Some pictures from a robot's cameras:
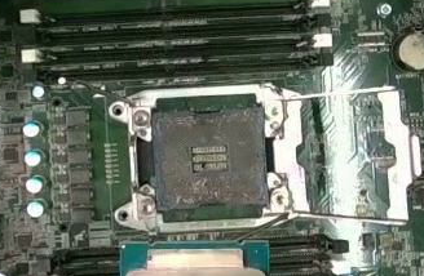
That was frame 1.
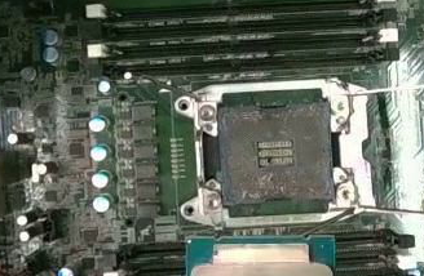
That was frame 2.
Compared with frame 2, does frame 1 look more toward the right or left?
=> right
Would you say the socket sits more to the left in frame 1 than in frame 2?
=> yes
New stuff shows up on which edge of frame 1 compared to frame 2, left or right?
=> right
